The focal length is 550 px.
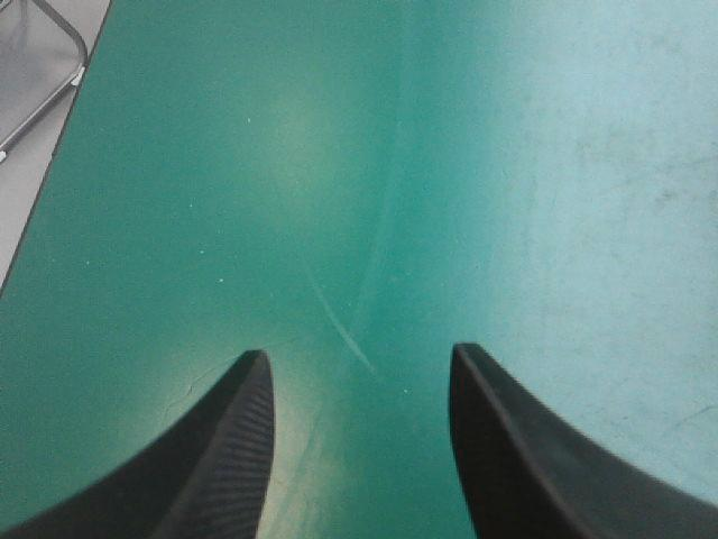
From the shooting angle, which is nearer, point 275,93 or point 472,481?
point 472,481

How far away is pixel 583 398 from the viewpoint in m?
0.228

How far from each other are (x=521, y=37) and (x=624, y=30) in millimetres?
50

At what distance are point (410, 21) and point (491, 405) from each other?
0.884ft

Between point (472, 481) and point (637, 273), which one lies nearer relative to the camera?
point (472, 481)

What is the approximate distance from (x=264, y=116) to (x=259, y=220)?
6.4 centimetres

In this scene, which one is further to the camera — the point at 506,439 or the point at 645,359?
the point at 645,359

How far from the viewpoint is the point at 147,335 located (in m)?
0.276

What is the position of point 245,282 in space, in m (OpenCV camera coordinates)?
(-0.054, 0.020, 0.276)

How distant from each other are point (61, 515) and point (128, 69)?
1.070 feet

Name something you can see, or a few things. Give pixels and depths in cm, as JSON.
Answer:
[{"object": "pale scratch", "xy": [340, 327], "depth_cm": 25.8}]

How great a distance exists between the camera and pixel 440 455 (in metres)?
0.231

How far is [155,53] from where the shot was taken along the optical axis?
0.342 metres

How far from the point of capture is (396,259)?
0.265 metres

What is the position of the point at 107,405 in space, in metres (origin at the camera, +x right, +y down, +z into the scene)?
(-0.118, 0.078, 0.267)

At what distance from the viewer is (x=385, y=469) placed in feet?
0.765

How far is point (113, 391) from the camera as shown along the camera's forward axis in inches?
10.58

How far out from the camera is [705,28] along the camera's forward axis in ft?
0.909
